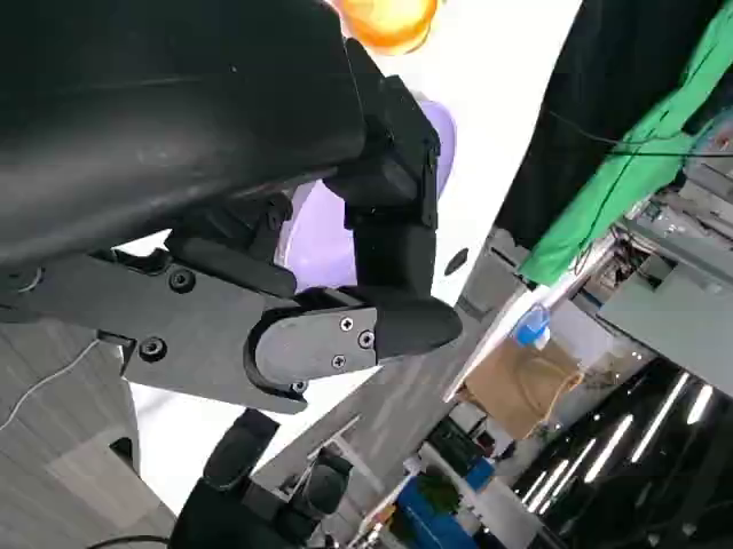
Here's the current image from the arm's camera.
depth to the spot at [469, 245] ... 0.72 m
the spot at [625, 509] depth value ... 3.84 m
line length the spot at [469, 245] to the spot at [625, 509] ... 4.26 m
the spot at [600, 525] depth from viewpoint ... 3.87 m
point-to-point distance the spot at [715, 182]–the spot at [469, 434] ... 3.37 m
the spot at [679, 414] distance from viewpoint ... 4.03 m
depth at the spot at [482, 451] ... 4.42 m
